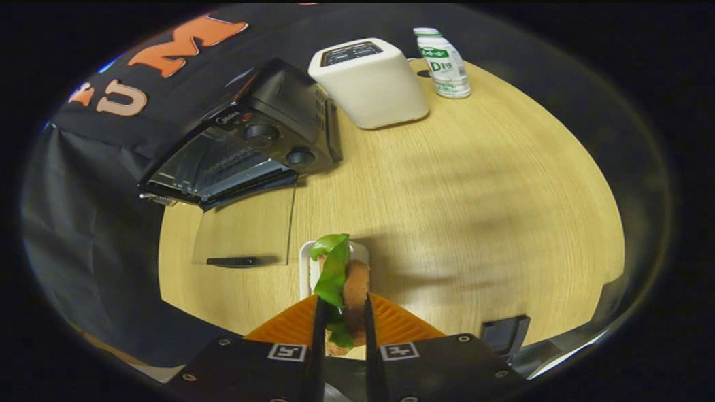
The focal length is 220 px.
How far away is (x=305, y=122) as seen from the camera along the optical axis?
0.26 m

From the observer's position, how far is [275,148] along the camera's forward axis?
0.25 meters

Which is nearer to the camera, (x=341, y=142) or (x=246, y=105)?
(x=246, y=105)

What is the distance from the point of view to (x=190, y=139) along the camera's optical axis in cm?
20.1

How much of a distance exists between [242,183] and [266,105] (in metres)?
0.21

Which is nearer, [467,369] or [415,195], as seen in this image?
[467,369]

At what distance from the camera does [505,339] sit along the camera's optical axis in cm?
15.4

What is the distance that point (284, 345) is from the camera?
0.220ft

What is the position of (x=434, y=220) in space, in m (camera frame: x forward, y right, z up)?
(0.252, 0.091, -0.025)

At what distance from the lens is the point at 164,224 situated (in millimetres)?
553

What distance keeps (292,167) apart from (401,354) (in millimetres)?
284

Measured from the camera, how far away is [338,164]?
1.076 feet

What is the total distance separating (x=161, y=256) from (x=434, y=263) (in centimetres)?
76.5

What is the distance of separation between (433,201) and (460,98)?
0.712 feet

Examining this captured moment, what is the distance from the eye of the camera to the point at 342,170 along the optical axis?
1.056 feet

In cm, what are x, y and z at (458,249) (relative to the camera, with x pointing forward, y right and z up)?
(22.9, 11.6, -6.1)

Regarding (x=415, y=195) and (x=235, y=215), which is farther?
(x=235, y=215)
